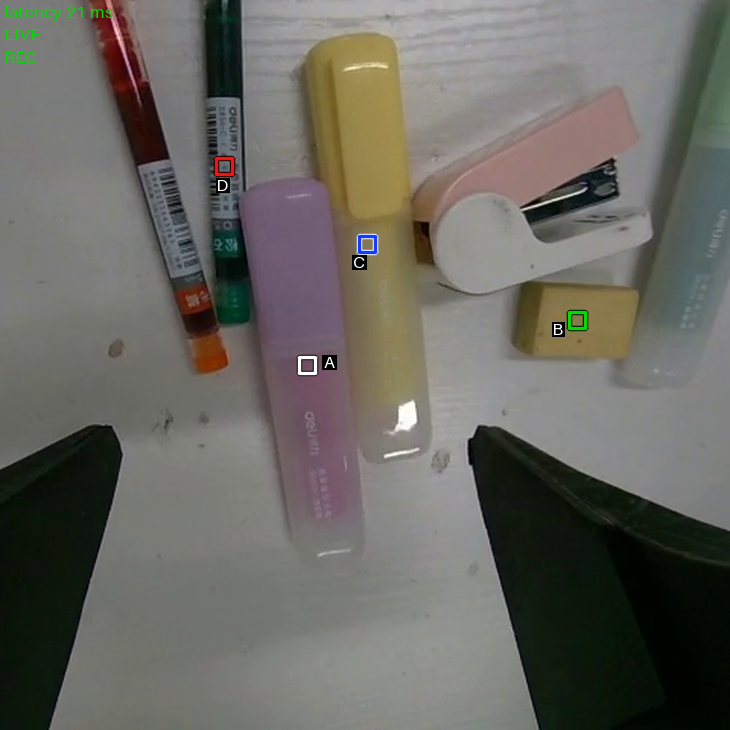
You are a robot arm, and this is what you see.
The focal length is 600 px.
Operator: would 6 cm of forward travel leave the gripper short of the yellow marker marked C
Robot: Nope
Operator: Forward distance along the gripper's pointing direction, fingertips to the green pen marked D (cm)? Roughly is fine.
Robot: 6 cm
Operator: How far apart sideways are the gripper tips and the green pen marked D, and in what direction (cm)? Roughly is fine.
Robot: Left: 2 cm
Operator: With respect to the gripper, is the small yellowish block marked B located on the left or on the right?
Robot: Right
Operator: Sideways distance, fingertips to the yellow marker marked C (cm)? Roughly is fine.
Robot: Right: 2 cm
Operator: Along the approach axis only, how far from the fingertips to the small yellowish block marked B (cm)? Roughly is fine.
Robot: 4 cm
